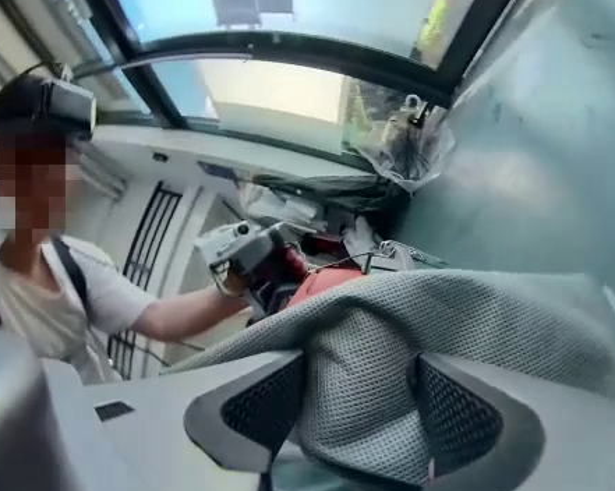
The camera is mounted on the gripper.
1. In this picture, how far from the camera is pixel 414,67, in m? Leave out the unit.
0.774
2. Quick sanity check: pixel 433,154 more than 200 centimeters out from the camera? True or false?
false
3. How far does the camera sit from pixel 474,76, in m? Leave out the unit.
0.566
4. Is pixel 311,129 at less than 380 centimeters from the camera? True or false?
true
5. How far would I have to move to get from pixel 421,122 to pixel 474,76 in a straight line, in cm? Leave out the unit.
49.5
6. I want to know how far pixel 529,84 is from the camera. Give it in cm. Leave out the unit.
27.5
